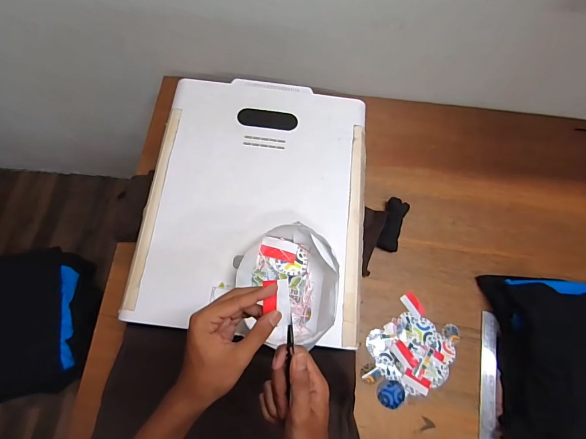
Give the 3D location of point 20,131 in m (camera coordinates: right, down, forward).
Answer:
(-1.285, -0.417, 1.513)

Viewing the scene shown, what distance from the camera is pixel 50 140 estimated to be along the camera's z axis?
5.184 feet

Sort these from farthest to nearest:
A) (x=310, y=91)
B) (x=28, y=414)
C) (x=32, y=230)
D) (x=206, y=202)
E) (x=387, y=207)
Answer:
(x=32, y=230) > (x=28, y=414) > (x=387, y=207) > (x=310, y=91) > (x=206, y=202)

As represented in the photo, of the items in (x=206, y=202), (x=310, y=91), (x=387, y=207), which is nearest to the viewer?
(x=206, y=202)

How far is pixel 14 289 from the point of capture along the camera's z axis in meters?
0.888

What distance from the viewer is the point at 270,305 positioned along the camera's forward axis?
0.394 meters

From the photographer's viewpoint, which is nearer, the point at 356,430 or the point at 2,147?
the point at 356,430

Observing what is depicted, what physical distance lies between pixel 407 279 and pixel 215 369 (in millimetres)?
565

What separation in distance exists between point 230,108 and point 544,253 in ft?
2.588

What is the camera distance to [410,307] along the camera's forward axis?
30.61 inches

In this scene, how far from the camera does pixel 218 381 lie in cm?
35.2

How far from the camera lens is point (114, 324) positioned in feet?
2.292

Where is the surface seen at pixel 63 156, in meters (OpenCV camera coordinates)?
(-1.173, -0.319, 1.653)

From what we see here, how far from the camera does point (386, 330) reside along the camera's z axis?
750 mm

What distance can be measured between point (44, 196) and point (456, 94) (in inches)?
69.98

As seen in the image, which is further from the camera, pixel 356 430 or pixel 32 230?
pixel 32 230

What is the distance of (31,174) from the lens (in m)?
1.626

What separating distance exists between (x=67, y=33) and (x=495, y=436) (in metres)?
1.906

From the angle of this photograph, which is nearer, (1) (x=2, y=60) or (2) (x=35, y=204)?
(1) (x=2, y=60)

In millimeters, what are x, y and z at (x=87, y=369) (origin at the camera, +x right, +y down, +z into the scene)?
(-409, 299, 649)

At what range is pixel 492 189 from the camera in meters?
0.900

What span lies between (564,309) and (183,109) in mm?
878

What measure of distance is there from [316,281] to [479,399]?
0.438 m
